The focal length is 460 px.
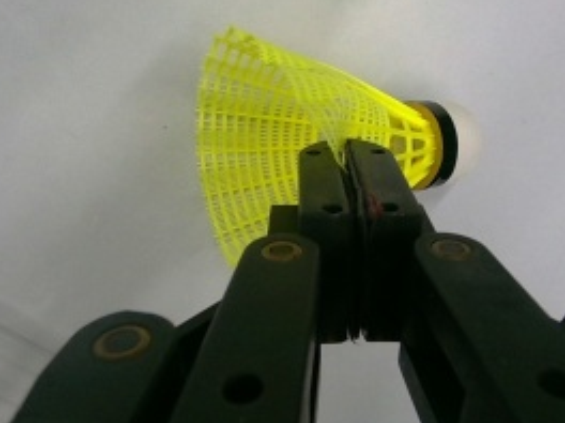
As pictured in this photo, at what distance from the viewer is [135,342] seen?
0.205 ft

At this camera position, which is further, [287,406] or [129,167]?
[129,167]

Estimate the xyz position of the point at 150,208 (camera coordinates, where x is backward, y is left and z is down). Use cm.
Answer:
(-13.7, 3.8, -0.1)

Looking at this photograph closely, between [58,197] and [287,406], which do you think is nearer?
[287,406]

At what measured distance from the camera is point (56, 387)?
0.056 meters

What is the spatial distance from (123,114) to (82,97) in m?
0.011

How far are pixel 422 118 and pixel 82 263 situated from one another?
0.345 feet

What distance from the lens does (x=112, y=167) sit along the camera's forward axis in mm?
132

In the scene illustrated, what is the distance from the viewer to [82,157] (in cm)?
13.0

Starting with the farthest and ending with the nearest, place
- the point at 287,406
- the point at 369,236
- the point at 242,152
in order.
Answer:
the point at 242,152, the point at 369,236, the point at 287,406

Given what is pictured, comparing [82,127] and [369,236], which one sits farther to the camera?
[82,127]

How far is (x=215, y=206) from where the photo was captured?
136 millimetres

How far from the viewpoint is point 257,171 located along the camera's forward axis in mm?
127

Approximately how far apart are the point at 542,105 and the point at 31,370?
0.188 m

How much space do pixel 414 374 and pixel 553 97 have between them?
13.1 cm

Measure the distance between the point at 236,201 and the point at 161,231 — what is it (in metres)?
0.025

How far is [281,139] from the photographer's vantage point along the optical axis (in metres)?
0.125

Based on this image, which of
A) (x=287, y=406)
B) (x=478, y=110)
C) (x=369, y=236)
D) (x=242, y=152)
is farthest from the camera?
(x=478, y=110)

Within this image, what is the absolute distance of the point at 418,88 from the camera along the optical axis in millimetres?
149

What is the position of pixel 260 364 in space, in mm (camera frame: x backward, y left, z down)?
(-56, 3, 18)

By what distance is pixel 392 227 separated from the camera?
0.084 metres

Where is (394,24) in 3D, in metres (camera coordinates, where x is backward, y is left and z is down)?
(-0.144, -0.036, -0.059)
